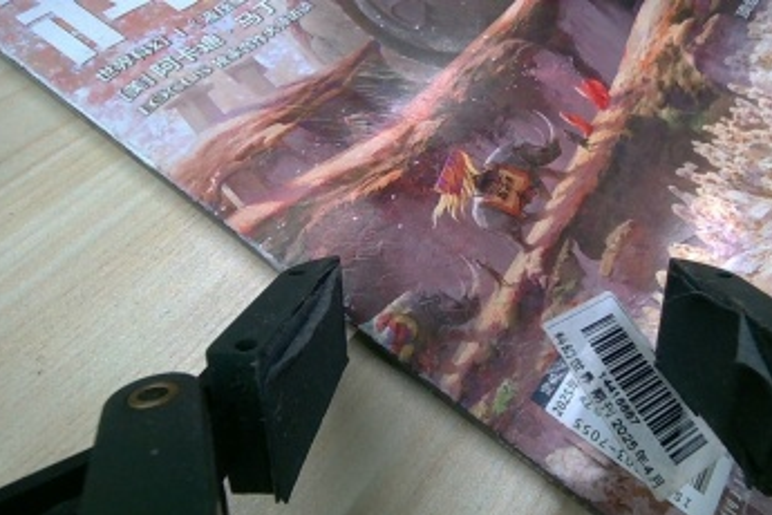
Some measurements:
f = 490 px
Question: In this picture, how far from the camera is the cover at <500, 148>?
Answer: It's roughly 12.7 centimeters from the lens.

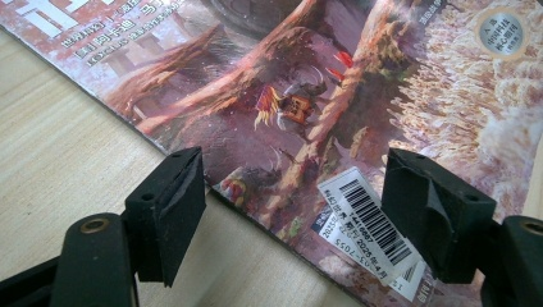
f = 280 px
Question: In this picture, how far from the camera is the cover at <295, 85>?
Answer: It's roughly 12.8 centimeters from the lens.

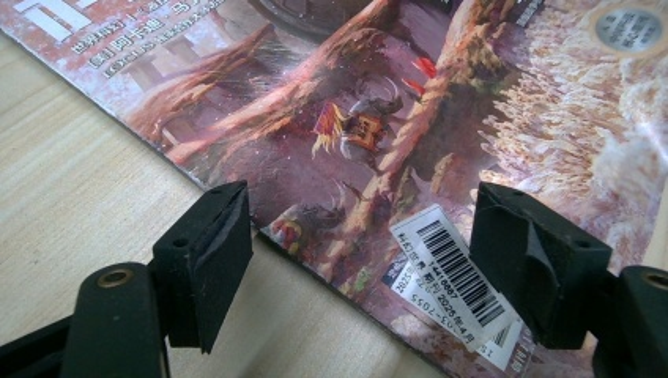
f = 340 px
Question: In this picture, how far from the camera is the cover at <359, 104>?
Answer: It's roughly 12.5 centimeters from the lens.

